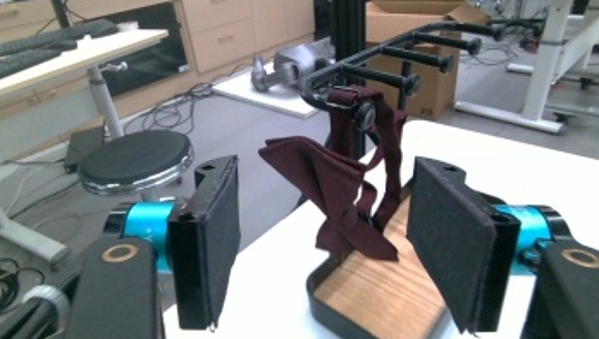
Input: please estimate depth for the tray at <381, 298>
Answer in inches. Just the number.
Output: 11.8
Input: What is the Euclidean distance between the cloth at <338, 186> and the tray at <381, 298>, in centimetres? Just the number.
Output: 15.9
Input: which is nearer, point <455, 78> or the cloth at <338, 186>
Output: cloth at <338, 186>
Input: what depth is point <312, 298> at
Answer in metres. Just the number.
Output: 0.284
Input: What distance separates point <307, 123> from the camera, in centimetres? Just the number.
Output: 209.5
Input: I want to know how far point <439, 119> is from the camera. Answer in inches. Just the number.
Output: 79.1
